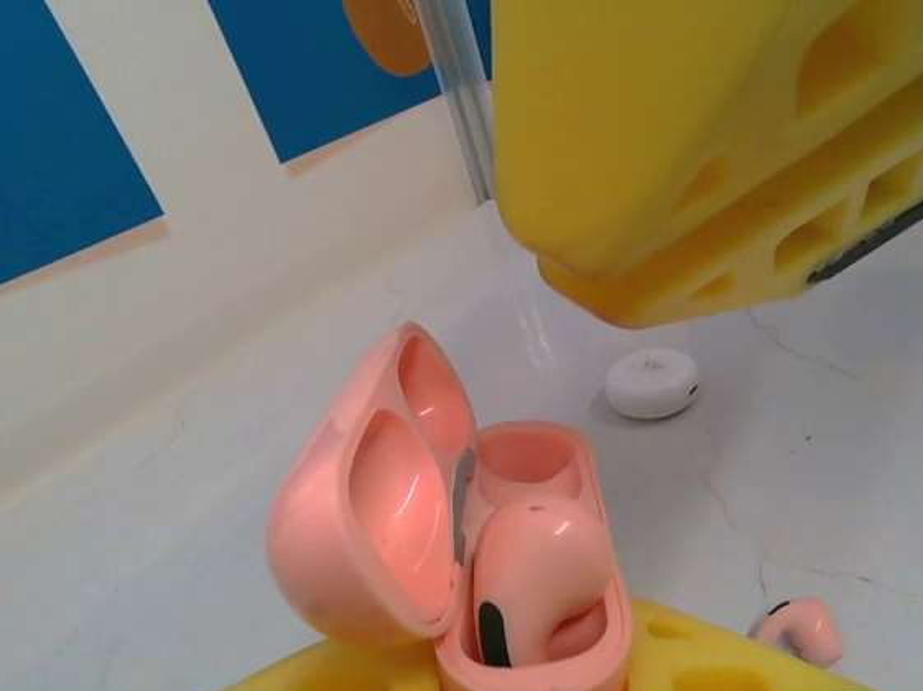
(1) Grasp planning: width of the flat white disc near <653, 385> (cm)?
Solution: 4.8 cm
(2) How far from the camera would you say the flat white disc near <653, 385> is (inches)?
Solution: 12.9 in
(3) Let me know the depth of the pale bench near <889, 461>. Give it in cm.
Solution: 26.9 cm
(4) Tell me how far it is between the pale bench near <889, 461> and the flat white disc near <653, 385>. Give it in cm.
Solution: 11.1 cm
